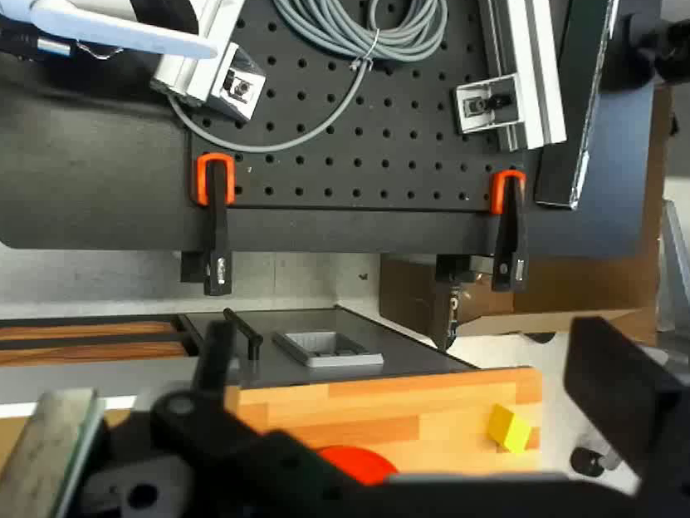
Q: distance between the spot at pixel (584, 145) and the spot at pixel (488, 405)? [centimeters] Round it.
34 centimeters.
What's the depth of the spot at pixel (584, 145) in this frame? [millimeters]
584 millimeters.
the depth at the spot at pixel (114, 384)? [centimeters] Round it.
70 centimeters.
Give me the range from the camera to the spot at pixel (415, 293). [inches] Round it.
47 inches.
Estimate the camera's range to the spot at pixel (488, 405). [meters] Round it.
0.76 meters.
